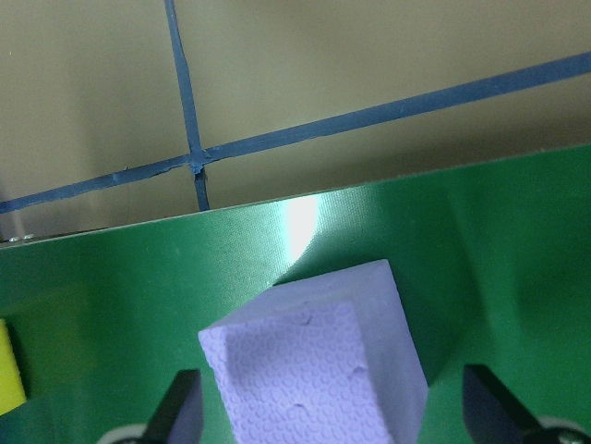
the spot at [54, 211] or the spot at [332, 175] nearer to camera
spot at [332, 175]

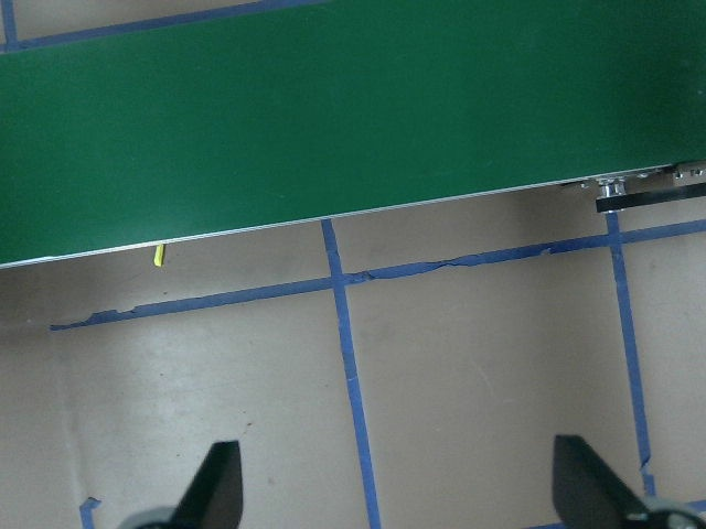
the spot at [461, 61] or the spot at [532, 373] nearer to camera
spot at [461, 61]

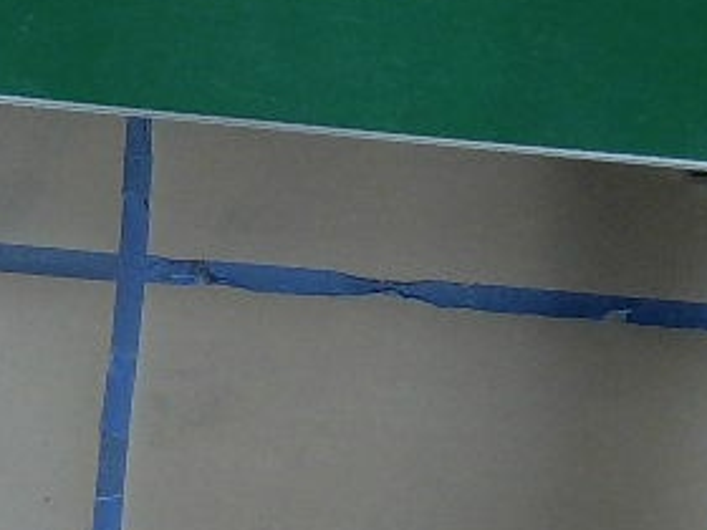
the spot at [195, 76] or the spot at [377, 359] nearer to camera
spot at [195, 76]

